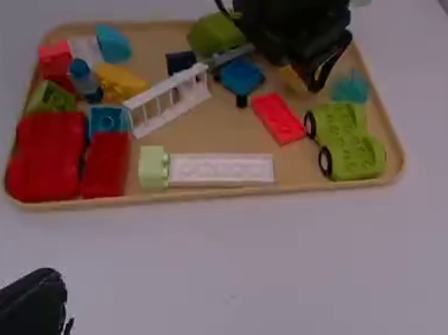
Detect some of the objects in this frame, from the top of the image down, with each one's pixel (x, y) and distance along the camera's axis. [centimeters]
1. blue toy block: [115, 47]; 51.5 cm
2. red toy block: [54, 60]; 46.9 cm
3. blue toy block: [176, 61]; 49.1 cm
4. blue toy block: [240, 76]; 49.8 cm
5. blue toy figure: [81, 76]; 44.9 cm
6. yellow toy block: [119, 84]; 45.5 cm
7. green toy block: [48, 96]; 44.6 cm
8. red toy block: [271, 108]; 48.5 cm
9. blue toy block: [103, 119]; 43.2 cm
10. wooden tray: [217, 124]; 47.4 cm
11. green toy car: [347, 152]; 43.9 cm
12. green toy block: [153, 162]; 39.4 cm
13. red toy block: [43, 166]; 38.5 cm
14. white rectangular toy block: [185, 169]; 41.4 cm
15. red toy block: [105, 174]; 39.1 cm

